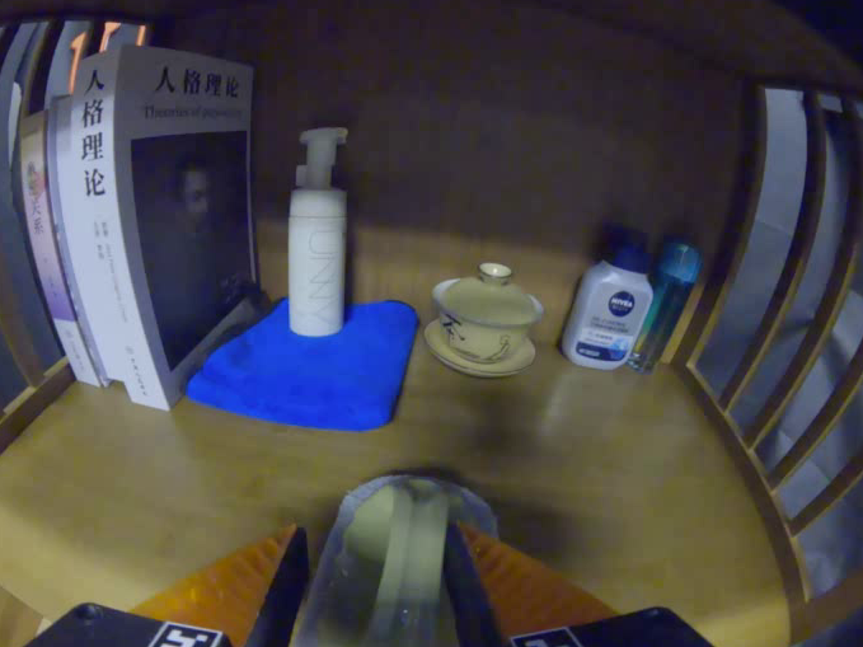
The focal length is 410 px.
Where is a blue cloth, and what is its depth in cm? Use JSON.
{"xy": [319, 381], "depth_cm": 24.8}
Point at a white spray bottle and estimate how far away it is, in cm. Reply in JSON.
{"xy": [313, 201], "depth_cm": 26.2}
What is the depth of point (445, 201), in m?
0.293
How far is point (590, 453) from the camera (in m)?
0.237
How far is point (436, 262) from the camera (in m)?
0.327
